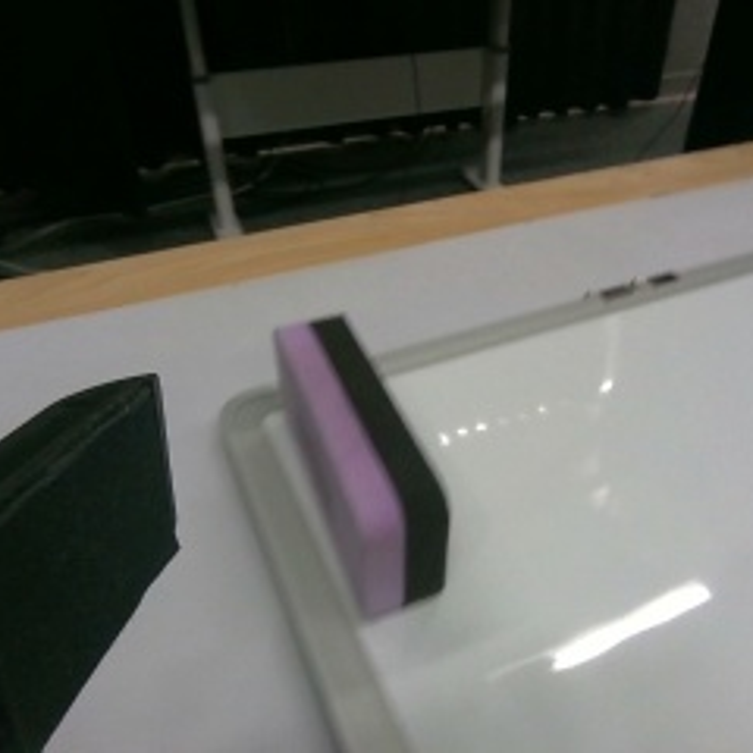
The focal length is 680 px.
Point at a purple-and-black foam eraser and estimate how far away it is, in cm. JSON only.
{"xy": [384, 497], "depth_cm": 19.5}
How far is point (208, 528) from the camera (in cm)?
25.6
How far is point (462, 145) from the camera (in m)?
2.282
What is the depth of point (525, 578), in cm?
23.2
